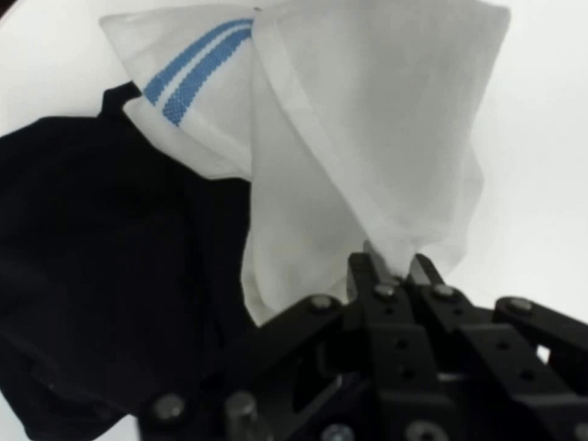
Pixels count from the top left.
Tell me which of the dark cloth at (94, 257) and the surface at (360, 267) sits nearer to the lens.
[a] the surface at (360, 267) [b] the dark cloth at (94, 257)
a
